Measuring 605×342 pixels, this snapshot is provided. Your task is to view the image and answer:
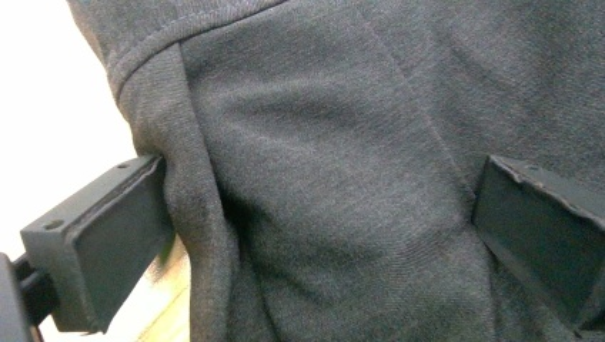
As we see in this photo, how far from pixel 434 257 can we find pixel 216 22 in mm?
87

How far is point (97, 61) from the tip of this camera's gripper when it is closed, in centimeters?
9.6

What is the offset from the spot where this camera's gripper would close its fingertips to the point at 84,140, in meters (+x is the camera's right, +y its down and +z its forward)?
(-0.081, -0.006, 0.001)

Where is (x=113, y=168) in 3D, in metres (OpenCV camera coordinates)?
(-0.048, -0.001, 0.078)

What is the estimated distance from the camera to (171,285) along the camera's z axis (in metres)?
0.081

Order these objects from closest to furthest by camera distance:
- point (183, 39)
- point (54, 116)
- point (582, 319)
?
point (582, 319) → point (183, 39) → point (54, 116)

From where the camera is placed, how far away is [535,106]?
9.4cm

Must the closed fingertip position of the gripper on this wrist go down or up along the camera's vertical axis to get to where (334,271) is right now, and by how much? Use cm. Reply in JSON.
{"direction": "down", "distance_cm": 3.1}

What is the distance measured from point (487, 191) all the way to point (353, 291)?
46 millimetres

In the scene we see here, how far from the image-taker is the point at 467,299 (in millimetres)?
80

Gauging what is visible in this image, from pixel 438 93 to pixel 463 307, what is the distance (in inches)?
2.40

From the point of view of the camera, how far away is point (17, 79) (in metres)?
0.116

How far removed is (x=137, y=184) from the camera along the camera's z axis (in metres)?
0.072

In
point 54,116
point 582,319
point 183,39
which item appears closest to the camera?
point 582,319

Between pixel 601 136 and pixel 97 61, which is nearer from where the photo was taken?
pixel 601 136

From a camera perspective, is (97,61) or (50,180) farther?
(97,61)

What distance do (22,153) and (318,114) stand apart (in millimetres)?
101

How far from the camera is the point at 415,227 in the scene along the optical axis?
0.270ft

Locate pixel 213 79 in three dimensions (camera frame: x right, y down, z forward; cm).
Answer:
(-2.5, -2.6, 8.6)

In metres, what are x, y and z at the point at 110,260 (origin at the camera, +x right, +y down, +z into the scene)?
(-0.040, 0.019, 0.064)

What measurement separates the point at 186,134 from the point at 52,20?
4.17 inches

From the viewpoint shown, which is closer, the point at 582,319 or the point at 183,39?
the point at 582,319

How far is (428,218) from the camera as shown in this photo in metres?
0.085

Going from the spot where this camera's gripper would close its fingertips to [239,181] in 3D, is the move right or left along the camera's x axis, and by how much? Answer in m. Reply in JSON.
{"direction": "left", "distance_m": 0.021}

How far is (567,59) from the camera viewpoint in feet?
0.309

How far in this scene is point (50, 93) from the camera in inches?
4.52

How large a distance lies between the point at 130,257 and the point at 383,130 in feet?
0.236
